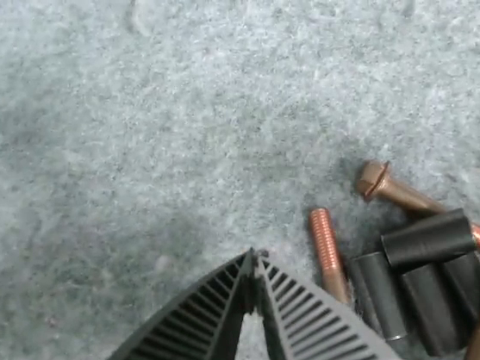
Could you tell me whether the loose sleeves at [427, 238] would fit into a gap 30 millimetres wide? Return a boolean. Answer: true
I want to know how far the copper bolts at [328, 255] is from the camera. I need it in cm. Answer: Maybe 16.2 centimetres.
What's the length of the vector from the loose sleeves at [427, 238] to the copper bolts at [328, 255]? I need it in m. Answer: About 0.039 metres, straight-line.
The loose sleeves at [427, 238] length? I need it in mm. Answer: Roughly 33 millimetres.
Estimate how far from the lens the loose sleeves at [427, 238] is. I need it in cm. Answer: Approximately 15.4 centimetres.
